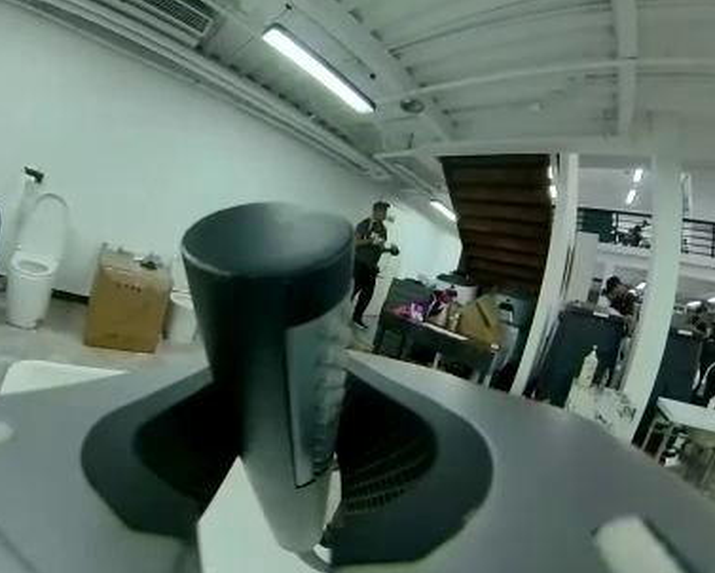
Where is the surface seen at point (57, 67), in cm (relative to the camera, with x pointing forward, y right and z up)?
(116.4, -261.7, 181.8)

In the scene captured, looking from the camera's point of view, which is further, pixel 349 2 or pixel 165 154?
pixel 165 154

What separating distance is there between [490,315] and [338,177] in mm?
2750

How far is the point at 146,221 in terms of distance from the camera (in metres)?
2.32

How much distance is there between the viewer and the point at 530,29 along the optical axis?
1339 millimetres

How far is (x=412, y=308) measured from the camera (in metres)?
2.88

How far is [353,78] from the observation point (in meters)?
2.32

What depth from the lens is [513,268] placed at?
14.115 ft

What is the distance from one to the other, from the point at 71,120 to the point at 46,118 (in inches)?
9.44

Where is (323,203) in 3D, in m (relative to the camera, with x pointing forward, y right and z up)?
(3.955, -0.467, 1.165)

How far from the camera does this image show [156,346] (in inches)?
80.52

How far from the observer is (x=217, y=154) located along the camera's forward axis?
8.640 feet

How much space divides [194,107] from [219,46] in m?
0.71

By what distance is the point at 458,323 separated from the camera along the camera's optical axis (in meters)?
2.78

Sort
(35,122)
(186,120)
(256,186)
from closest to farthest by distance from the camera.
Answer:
(35,122), (186,120), (256,186)

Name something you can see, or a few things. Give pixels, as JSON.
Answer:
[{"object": "black shower head handle", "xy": [266, 355]}]

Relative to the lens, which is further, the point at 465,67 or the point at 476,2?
the point at 465,67

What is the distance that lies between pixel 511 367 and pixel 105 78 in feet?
16.99
